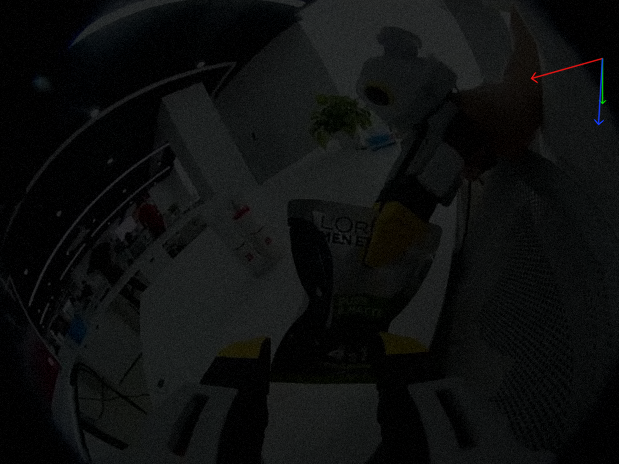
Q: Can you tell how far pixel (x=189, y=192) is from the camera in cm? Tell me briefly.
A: Approximately 499.7 centimeters.
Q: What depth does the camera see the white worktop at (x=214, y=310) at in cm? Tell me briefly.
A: Estimated at 38.3 centimeters.
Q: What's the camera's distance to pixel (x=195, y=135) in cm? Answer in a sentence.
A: Its depth is about 209.8 centimeters.
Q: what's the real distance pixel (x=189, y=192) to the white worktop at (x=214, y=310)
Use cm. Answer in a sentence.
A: They're about 607.8 centimeters apart.
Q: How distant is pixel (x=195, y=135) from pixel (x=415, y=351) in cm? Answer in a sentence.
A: They're about 304.6 centimeters apart.
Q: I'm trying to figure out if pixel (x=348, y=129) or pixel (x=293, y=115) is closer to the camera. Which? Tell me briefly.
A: Going with pixel (x=348, y=129).
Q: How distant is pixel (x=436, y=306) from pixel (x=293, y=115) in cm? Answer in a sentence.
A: I get 304.0 centimeters.
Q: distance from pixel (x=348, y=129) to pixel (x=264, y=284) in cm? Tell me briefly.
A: Around 93.2 centimeters, point to point.
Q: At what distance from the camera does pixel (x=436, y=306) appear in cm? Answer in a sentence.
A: It's roughly 20.5 centimeters from the lens.
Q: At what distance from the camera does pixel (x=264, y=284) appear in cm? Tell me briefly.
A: 38.5 centimeters, roughly.
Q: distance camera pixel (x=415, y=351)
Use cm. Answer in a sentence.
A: It's roughly 8.1 centimeters from the lens.
